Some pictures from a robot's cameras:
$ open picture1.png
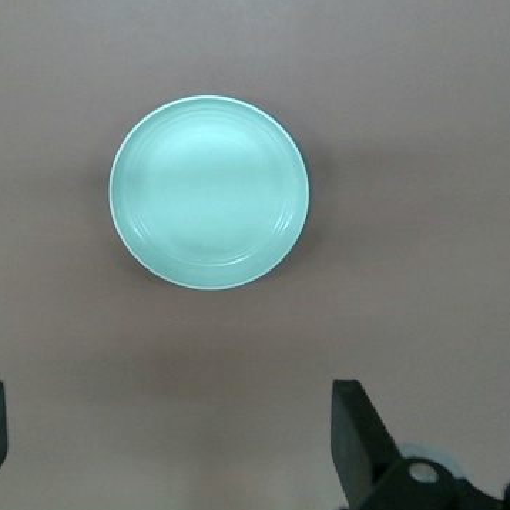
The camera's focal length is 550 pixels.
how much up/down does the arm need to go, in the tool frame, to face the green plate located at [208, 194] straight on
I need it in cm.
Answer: up: 1.7 cm
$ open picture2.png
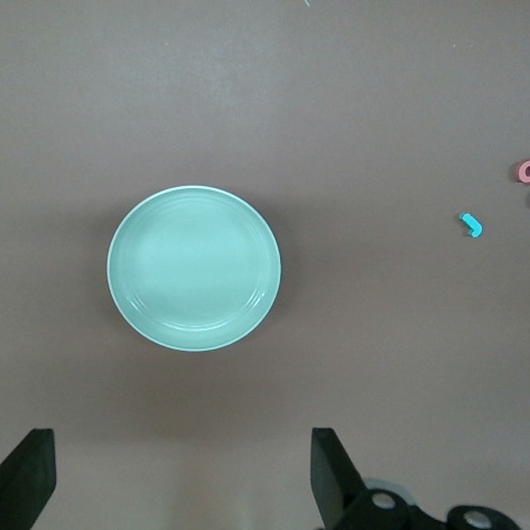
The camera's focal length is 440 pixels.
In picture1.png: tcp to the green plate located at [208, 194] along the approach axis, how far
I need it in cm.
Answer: approximately 40.3 cm
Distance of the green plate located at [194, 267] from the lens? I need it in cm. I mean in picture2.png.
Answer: approximately 51.3 cm
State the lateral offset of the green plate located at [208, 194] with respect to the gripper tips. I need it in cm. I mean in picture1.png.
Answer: right: 1.3 cm
